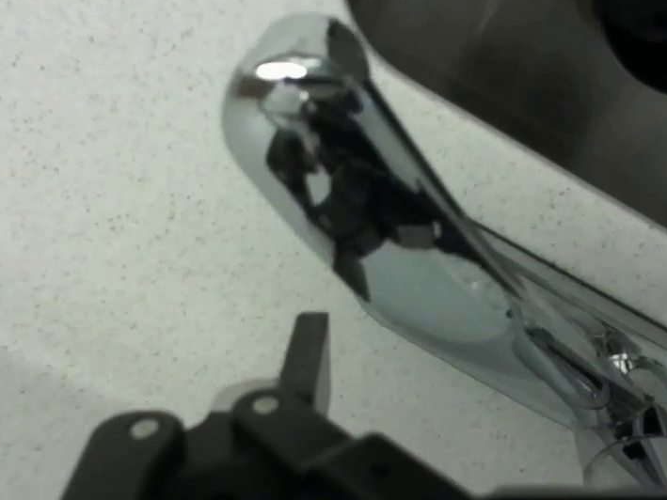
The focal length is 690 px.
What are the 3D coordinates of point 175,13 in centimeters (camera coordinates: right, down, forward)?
(-5.5, -8.4, 24.8)

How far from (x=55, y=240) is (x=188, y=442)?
21.6 cm

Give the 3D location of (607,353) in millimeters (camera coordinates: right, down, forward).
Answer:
(110, 42, 270)

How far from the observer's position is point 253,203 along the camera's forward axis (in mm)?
282

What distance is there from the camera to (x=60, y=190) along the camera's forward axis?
291mm

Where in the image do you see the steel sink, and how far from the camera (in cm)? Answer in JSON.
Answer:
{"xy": [507, 85], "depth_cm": 38.5}

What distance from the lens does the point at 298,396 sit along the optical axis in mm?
123

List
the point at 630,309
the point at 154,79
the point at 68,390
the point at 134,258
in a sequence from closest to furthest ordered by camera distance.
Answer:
the point at 154,79 < the point at 630,309 < the point at 134,258 < the point at 68,390

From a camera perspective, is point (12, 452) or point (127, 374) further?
point (127, 374)

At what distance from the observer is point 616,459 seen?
0.240 metres

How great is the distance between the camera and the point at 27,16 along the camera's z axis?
25.6 cm

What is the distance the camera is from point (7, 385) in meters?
0.323

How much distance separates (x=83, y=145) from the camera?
0.279 m

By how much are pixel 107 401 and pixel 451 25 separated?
262 millimetres

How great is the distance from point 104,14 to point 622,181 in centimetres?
30.0

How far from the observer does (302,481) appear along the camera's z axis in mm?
96

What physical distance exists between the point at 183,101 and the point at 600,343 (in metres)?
0.189
